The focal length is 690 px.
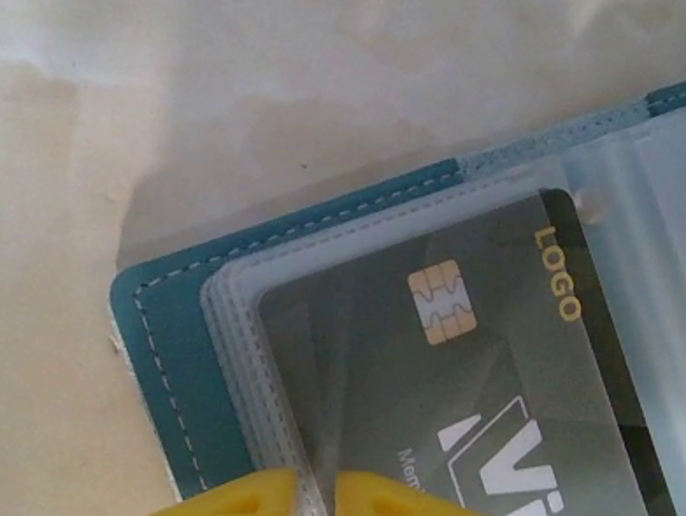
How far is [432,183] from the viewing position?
0.108 metres

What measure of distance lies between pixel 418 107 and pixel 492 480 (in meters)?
0.060

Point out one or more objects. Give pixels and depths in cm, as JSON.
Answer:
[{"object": "dark grey credit card", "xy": [499, 353], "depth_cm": 10.6}]

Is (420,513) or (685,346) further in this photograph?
(685,346)

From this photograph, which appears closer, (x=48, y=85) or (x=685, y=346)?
(x=48, y=85)

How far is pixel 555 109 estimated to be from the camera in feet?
0.414

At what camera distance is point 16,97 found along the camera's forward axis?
0.094 m

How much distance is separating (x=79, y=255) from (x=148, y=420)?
2.5 centimetres

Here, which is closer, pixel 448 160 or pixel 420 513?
pixel 420 513

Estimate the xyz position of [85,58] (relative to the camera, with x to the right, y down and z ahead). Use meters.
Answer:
(-0.037, -0.029, 0.098)

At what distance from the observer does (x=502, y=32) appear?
123mm

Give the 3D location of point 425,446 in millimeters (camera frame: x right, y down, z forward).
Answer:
(12, 28, 102)

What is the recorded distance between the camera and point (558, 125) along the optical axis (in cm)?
12.5

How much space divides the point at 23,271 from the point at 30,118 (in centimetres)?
2.2

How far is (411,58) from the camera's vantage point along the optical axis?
117 mm

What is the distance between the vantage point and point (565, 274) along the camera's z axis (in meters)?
0.112

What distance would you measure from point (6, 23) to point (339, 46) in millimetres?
50

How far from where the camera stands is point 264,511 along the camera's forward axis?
3.03 inches
